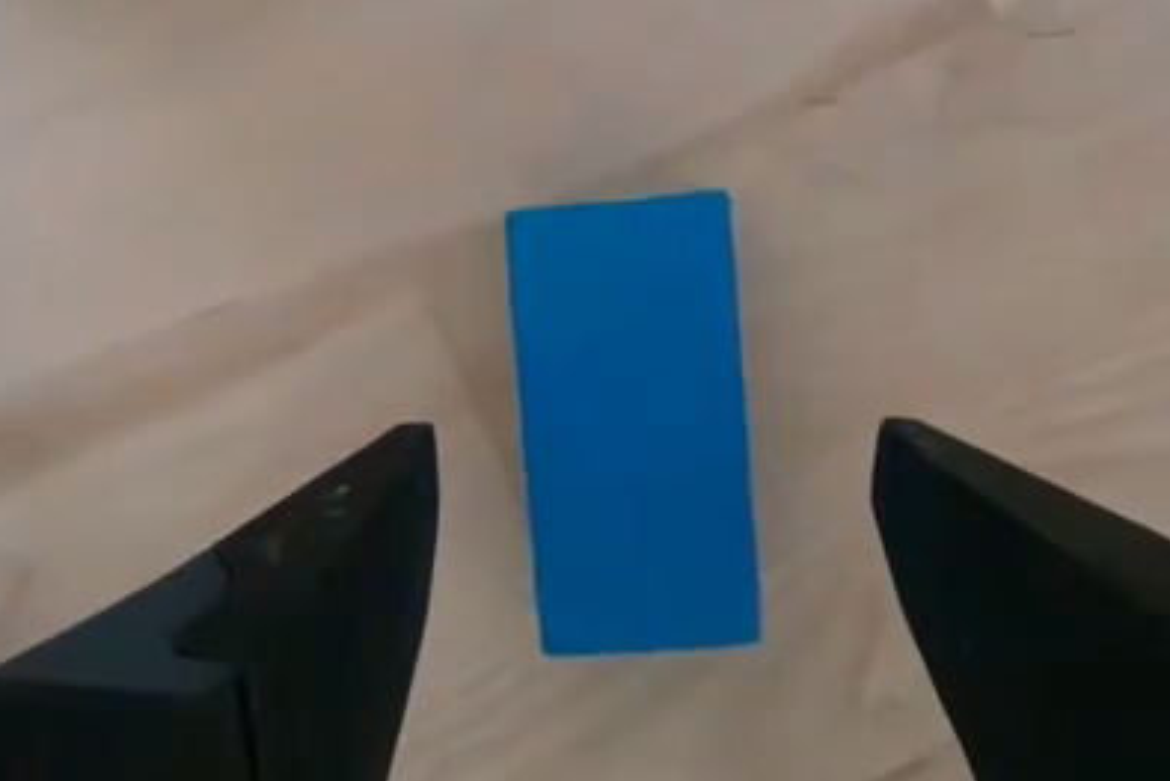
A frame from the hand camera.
the blue brick, width
2.8 cm

